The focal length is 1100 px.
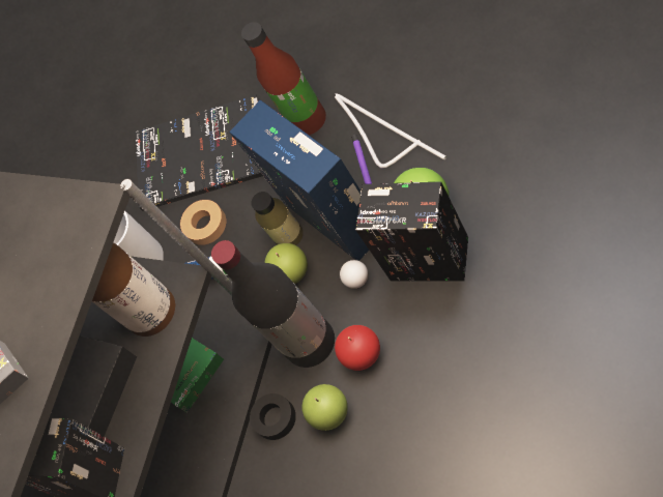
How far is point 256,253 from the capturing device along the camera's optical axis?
5.353ft

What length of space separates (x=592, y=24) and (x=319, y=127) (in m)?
0.435

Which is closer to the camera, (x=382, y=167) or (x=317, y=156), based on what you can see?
(x=317, y=156)

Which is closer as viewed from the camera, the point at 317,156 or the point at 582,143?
the point at 317,156

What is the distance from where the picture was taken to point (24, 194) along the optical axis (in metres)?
1.225

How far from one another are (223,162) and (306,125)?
144mm

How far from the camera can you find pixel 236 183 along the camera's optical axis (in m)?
1.697

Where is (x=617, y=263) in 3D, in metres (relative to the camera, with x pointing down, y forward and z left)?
(0.020, 1.443, -0.378)

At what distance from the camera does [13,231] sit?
1207 millimetres

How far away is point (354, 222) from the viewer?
1.503 metres

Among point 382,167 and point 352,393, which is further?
point 382,167

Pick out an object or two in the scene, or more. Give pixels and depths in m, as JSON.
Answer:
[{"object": "box", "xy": [412, 231], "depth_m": 1.380}, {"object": "bottle", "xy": [284, 81], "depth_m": 1.572}]

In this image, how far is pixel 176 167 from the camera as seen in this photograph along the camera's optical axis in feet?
5.686

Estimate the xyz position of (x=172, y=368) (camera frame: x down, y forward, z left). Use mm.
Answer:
(143, 1323, 191)

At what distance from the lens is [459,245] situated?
1477 millimetres

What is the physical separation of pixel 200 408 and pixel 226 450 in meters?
0.077

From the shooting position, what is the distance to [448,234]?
4.654ft

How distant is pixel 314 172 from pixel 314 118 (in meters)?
0.287
